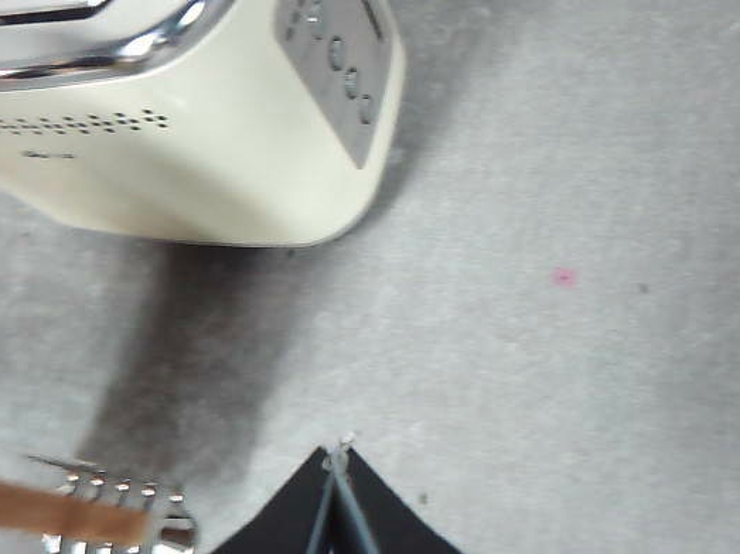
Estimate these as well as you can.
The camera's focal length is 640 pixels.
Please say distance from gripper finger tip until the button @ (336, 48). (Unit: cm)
21.0
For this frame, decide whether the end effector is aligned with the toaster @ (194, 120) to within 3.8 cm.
No.
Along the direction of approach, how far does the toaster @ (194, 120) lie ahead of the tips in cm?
14.5
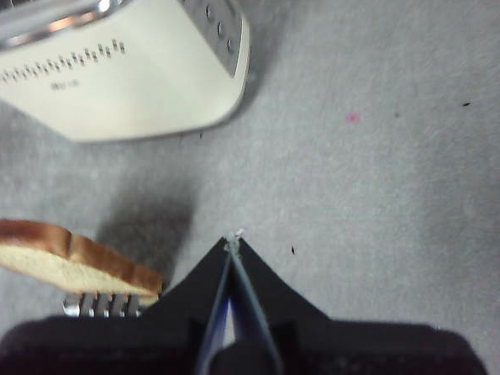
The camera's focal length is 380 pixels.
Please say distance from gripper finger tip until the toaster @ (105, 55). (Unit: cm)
21.8
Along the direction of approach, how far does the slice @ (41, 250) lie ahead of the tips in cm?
10.4
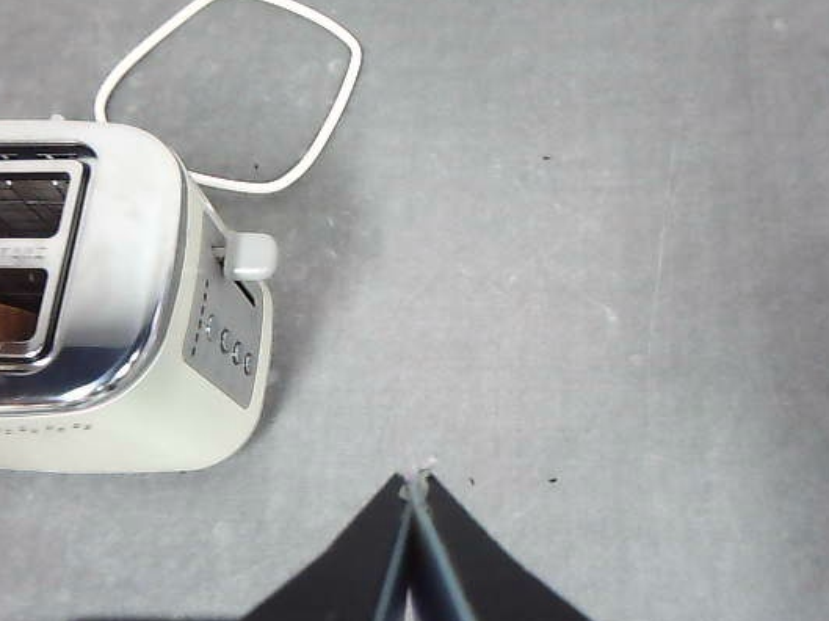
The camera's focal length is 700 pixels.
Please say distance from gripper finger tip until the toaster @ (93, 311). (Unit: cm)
24.2
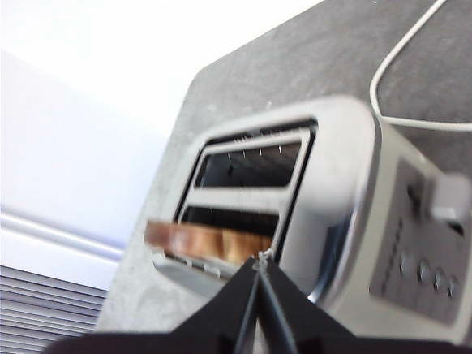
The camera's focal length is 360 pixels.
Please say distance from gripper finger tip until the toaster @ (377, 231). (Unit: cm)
9.4
